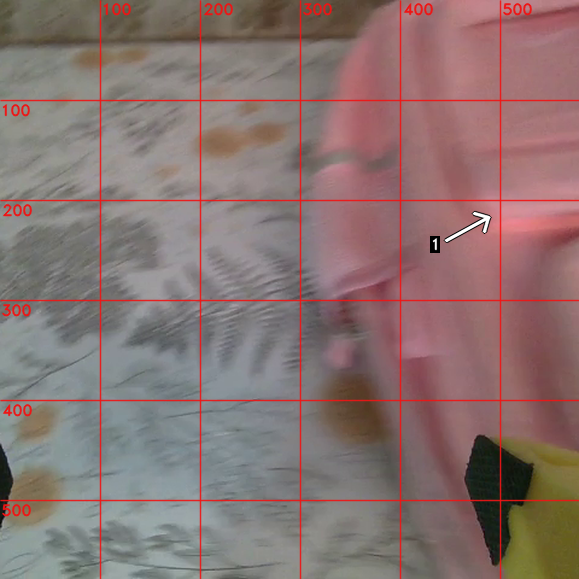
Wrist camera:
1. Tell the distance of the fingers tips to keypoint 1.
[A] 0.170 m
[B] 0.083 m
A
